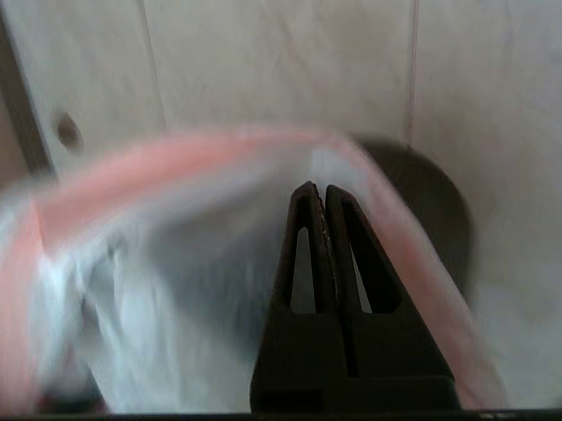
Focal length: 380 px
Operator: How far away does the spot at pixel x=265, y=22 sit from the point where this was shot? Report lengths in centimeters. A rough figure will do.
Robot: 35 centimeters from the camera.
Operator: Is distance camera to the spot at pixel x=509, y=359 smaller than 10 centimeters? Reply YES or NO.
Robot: NO
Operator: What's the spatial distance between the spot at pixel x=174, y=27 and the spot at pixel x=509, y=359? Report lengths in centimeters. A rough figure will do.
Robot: Around 47 centimeters, point to point.
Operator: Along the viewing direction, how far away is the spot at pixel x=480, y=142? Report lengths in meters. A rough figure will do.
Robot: Close to 0.29 meters.
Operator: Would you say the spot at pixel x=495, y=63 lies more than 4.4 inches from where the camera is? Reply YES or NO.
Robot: YES
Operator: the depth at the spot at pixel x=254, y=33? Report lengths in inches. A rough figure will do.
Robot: 14 inches.
